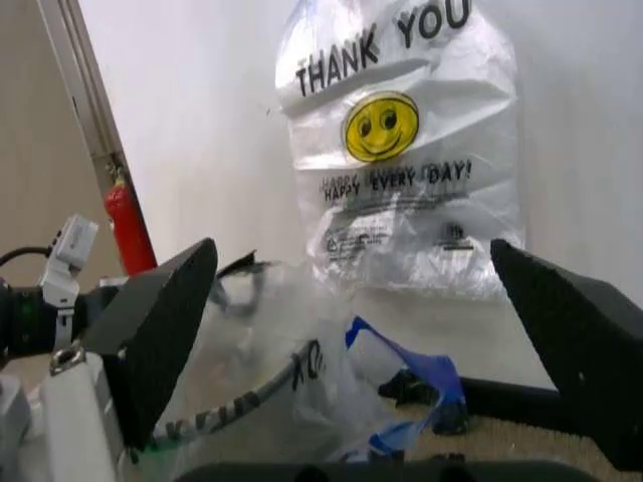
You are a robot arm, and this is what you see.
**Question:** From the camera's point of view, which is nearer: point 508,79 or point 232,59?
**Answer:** Point 508,79.

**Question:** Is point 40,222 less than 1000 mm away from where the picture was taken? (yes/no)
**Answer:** No.

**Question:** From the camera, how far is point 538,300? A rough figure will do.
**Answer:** 95 mm.

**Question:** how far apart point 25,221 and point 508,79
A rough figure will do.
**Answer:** 2433 mm.

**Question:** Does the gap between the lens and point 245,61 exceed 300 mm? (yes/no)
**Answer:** Yes.

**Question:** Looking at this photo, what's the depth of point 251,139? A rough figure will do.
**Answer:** 649 mm.

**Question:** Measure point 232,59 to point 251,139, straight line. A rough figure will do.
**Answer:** 115 mm.

